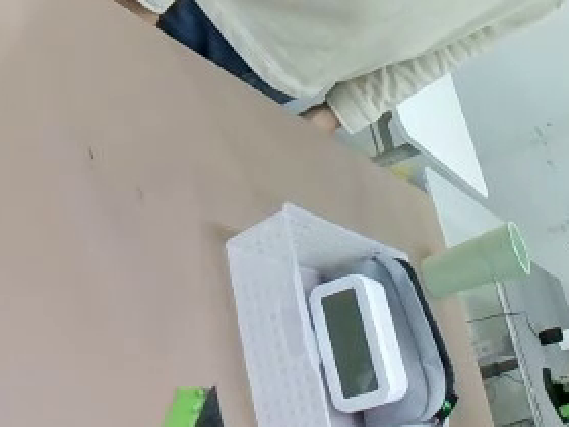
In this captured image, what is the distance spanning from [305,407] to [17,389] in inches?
10.17

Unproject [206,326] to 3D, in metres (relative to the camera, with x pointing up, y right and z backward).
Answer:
(-0.094, -0.066, -0.611)

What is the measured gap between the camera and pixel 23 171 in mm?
485

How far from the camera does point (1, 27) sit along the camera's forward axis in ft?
1.652

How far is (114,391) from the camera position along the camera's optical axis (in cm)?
49.2

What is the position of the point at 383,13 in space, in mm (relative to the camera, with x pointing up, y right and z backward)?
(219, 106, -780)

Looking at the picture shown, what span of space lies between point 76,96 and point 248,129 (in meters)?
0.265

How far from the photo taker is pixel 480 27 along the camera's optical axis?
857 mm

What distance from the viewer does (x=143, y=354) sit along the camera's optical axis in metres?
0.530

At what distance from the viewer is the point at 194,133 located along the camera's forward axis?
0.693 meters

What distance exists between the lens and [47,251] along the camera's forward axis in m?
0.482

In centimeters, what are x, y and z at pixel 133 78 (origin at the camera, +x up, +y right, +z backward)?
(11.8, -13.5, -63.6)

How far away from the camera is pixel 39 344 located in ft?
1.471

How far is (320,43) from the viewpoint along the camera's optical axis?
0.822 meters

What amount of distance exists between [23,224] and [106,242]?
0.267ft
